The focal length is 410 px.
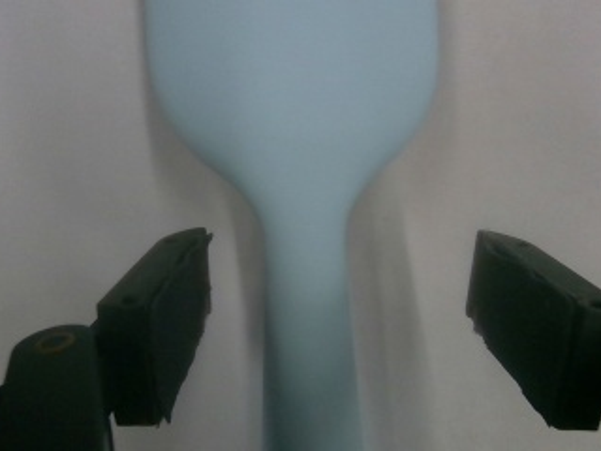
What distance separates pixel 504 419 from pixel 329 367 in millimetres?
83

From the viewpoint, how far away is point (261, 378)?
127 millimetres

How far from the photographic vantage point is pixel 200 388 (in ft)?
0.413

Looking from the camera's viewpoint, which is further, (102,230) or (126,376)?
(102,230)

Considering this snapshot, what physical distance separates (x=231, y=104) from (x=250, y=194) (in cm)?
2.3

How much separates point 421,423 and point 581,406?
69 mm

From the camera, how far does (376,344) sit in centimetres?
13.0

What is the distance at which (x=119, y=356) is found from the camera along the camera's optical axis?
0.065 meters

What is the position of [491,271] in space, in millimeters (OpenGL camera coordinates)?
(41, -10, -87)

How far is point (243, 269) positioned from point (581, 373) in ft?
0.295

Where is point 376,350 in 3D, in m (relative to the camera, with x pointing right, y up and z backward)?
(0.024, -0.040, -0.130)

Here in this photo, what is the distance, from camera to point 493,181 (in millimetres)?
136

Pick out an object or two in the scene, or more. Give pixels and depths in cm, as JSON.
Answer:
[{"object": "handle", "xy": [308, 311], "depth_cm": 8.4}]

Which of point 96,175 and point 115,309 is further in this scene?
point 96,175

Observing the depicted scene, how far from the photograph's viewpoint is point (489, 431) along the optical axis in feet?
0.427

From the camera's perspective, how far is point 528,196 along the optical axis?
0.136m

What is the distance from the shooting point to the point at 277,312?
86 mm
